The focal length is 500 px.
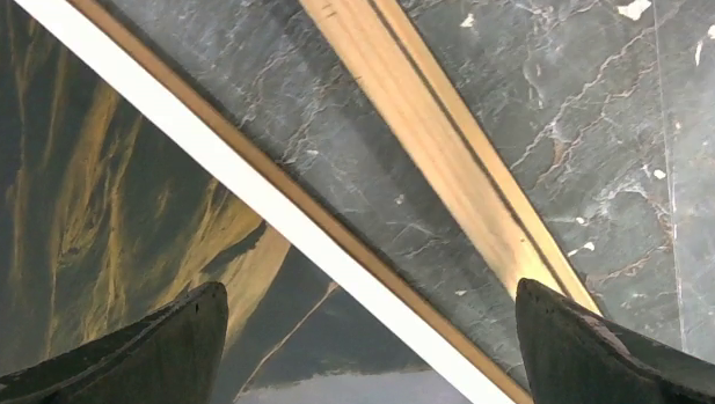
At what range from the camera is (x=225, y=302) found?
148 mm

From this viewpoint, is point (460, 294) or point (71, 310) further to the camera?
point (71, 310)

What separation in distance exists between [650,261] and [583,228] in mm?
26

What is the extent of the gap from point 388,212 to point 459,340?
5.8 cm

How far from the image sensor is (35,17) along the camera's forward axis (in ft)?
0.55

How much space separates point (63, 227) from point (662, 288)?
0.23 metres

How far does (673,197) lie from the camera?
156 mm

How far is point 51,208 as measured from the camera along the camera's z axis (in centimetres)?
19.7

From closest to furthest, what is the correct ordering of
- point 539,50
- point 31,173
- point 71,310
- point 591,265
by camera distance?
point 539,50 → point 591,265 → point 31,173 → point 71,310

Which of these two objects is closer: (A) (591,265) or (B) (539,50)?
(B) (539,50)

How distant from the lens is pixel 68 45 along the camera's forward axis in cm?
16.9

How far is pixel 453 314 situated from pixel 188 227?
105 mm

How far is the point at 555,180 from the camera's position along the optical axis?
16.0 centimetres

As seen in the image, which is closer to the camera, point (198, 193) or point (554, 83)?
point (554, 83)

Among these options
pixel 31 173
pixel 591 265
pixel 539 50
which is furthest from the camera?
pixel 31 173

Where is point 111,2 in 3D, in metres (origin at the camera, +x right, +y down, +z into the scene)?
(-0.077, -0.063, 0.163)

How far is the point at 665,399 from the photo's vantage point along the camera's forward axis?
0.07 meters

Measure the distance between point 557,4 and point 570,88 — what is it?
24 mm

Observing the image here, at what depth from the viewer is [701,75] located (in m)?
0.14

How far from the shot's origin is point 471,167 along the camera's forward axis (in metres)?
0.16

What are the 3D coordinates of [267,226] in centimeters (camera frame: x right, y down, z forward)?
(-3.3, 0.9, 18.4)

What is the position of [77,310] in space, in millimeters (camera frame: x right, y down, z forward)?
(-120, 47, 215)

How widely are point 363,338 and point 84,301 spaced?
12.0 cm
